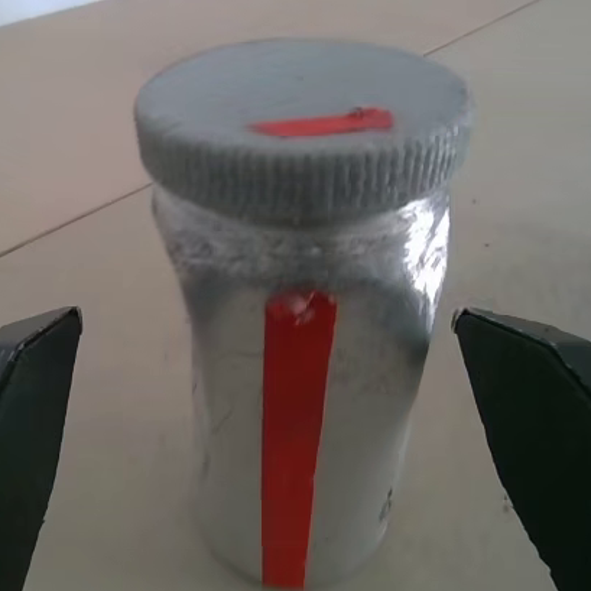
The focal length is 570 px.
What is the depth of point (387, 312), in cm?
8.2
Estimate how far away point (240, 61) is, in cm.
9.0
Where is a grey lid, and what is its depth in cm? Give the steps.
Position in the image: (197, 110)
Edge pixels: (137, 131), (468, 131)
Apparent span = 468 − 137 = 331 px
True span ≈ 4.3 cm
Distance = focal length × true span / apparent span = 570 × 4.3 / 331 = 7.4 cm
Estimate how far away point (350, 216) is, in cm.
6.9
